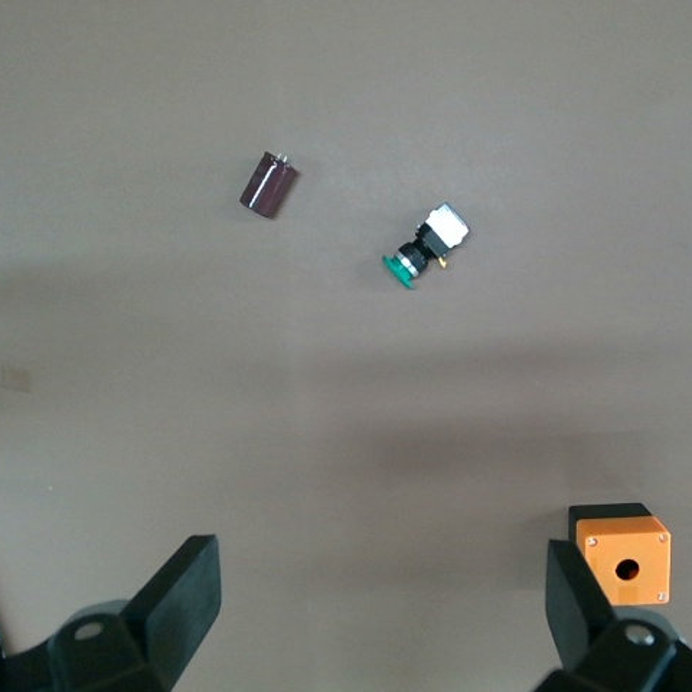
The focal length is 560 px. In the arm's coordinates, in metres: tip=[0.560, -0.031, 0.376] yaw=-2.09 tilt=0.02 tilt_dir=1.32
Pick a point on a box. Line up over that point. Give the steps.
Box: pixel (623, 557)
Going straight down, the gripper lands at: (416, 363)
Error right in the image ≈ 0.186 m
Error up in the image ≈ -0.170 m
Image right, in the arm's axes = (cos(yaw), sin(yaw)) = (cos(-2.09), sin(-2.09)) = (-0.496, -0.868)
Image up, in the arm's axes = (-sin(yaw), cos(yaw)) = (0.868, -0.496)
Move = error right * image right + error up * image up = 0.186 * (-0.496, -0.868) + (-0.170) * (0.868, -0.496) = (-0.240, -0.077) m
Goal = tip + move = (0.560, -0.031) + (-0.240, -0.077) = (0.320, -0.108) m
Length of the move = sqrt((-0.240)^2 + (-0.077)^2) = 0.252 m
Lined up already (within 0.02 m)? 0.252 >= 0.02, so no
